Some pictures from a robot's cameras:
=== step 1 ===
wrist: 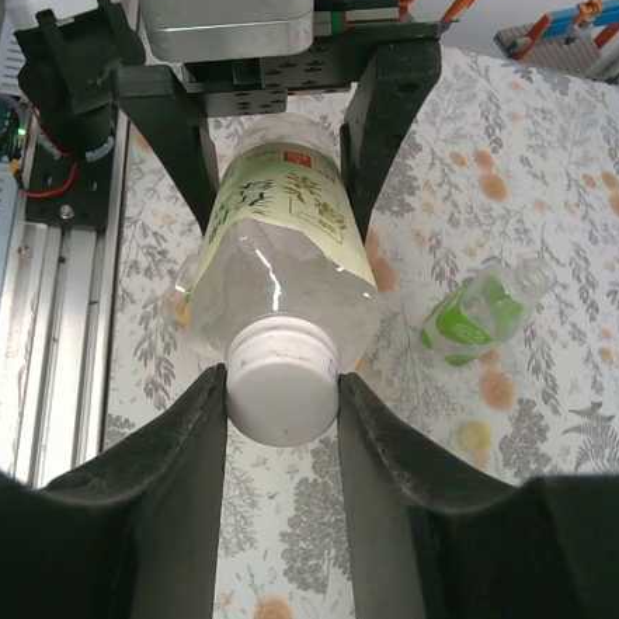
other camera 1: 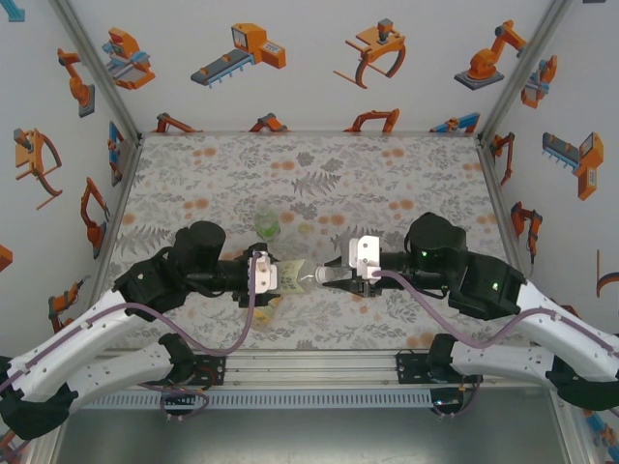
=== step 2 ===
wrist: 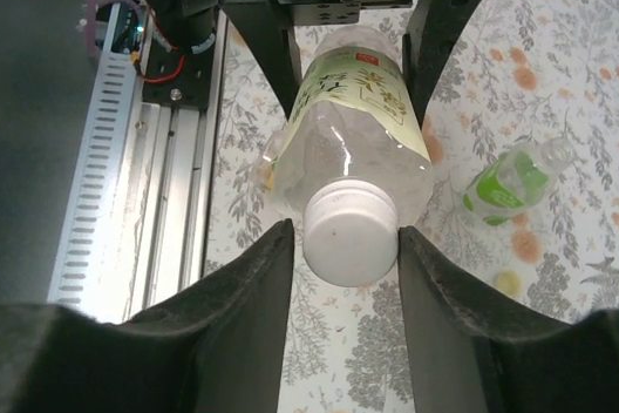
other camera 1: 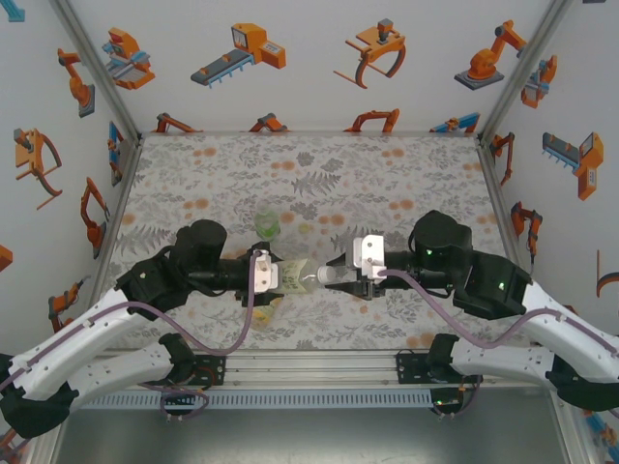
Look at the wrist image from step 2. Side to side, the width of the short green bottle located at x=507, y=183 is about 6.1 cm.
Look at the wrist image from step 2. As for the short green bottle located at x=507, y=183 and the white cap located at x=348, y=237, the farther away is the short green bottle.
